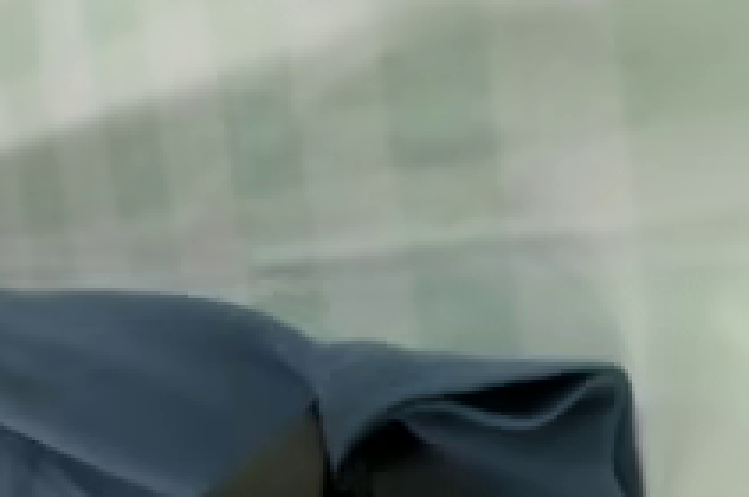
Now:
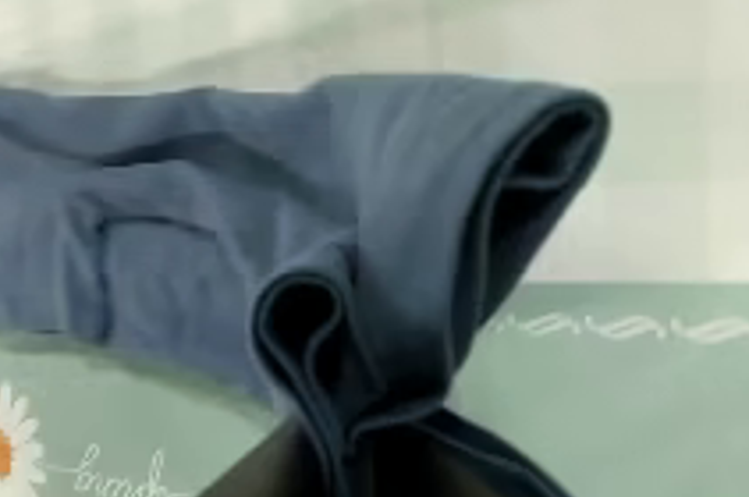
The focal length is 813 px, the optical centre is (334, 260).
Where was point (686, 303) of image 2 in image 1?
out of view
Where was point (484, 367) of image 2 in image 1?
out of view
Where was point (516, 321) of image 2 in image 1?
out of view
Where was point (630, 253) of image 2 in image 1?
out of view
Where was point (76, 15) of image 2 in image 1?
out of view
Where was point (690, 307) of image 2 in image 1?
out of view
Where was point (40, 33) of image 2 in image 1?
out of view
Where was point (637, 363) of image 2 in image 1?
out of view
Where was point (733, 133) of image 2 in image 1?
out of view
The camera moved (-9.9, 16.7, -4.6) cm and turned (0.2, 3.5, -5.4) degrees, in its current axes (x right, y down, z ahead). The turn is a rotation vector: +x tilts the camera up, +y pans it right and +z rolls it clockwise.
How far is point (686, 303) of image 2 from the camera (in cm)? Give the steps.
Same point in image 1: out of view, so can't triangulate
Estimated depth ≈ 32.1 cm
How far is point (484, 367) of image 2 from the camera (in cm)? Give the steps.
Same point in image 1: out of view, so can't triangulate
Estimated depth ≈ 37.6 cm
